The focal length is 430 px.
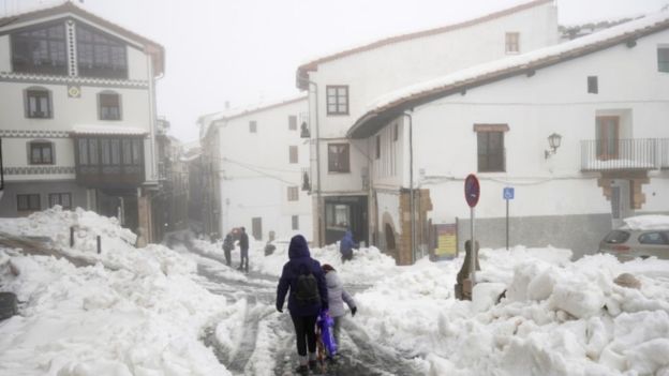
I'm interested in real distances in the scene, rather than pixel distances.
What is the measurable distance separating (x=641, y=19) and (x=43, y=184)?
105ft

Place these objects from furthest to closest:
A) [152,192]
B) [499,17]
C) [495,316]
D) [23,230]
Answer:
[152,192], [499,17], [23,230], [495,316]

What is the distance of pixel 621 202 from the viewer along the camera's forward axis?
17.2m

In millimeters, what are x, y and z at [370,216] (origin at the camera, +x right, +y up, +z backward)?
(1980, -1596, -23781)

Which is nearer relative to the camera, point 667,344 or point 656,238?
point 667,344

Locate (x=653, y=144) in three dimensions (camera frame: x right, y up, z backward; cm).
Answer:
(1214, 167, -1642)

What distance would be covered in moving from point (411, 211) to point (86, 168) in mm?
21494

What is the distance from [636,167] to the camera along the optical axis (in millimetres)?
16016

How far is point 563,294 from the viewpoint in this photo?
561 centimetres

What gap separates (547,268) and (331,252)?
14.5 m

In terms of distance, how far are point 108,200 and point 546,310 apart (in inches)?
1135

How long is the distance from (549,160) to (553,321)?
12.0 meters

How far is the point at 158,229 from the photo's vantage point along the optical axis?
37.0 meters

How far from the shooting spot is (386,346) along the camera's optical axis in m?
7.12

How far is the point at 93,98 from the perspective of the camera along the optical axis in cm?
2744

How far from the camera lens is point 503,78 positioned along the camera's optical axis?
16.0 metres

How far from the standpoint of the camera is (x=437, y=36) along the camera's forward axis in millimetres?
23156

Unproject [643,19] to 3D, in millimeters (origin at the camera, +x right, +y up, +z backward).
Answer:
(12222, 6651, -17047)

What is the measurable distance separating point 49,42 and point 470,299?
95.2 feet

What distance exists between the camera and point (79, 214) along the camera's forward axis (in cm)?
2216

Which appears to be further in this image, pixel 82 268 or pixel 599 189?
pixel 599 189

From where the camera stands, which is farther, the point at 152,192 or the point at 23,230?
the point at 152,192

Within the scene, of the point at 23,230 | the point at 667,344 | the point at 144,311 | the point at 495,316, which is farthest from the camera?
the point at 23,230
